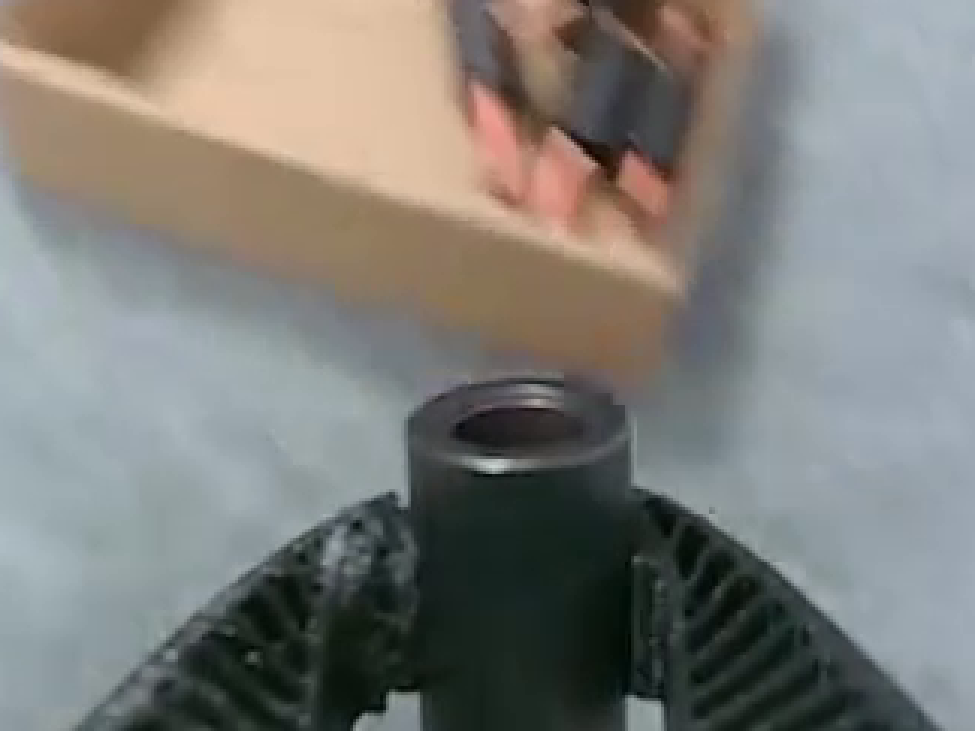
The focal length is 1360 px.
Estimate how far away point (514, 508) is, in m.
0.103
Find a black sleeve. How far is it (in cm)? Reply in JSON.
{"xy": [523, 605], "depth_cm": 10.7}
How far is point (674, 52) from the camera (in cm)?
36.6
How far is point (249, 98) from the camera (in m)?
0.350
